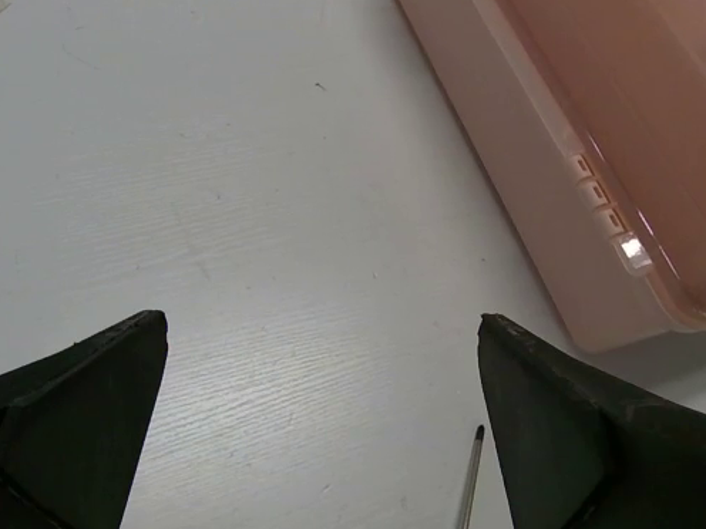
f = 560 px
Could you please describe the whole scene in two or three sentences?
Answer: A pale, slightly marked surface fills most of the view, with a pinkish plastic container at the upper right. A thin metal rod with a dark tip pokes into view near the bottom. Two dark gripper fingers reach in from the lower left and lower right.
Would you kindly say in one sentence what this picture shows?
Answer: It shows a pale surface with a pinkish plastic container and a thin dark-tipped metal rod, seen between two dark gripper fingers.
What's the camera's distance to the spot at pixel <491, 218> in millimetres? A rough figure will do. Spell it out.
Answer: Four hundred forty-nine millimetres
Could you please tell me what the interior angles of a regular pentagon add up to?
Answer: The interior angles of a regular pentagon add up to 540 degrees.
For the spot at pixel <326, 231> and the screwdriver shaft located at <467, 505>, whose distance to the camera is larger?
Answer: The spot at pixel <326, 231>
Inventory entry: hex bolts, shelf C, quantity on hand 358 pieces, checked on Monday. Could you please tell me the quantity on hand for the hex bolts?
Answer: 358 pieces
